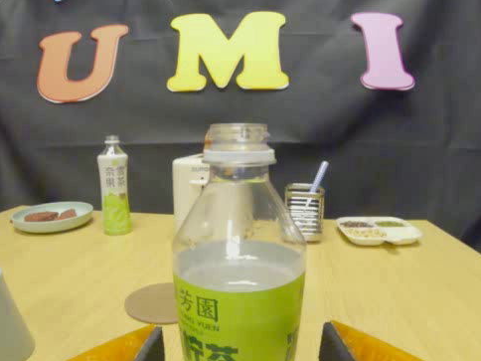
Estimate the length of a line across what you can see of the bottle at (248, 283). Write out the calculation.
Physical size ≈ 5.4 cm
Edge pixels: (175, 283), (303, 283)
Size in pixels = 303 - 175 = 128 px
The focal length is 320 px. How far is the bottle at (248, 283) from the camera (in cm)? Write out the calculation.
Distance from the camera = focal length × physical size / size in pixels = 320 × 5.4 / 128 = 13.5 cm
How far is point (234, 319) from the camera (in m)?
0.121
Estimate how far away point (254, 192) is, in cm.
13.6
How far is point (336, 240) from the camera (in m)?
0.576
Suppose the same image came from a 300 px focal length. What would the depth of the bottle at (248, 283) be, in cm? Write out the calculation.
Distance from the camera = focal length × physical size / size in pixels = 300 × 5.4 / 128 = 12.7 cm
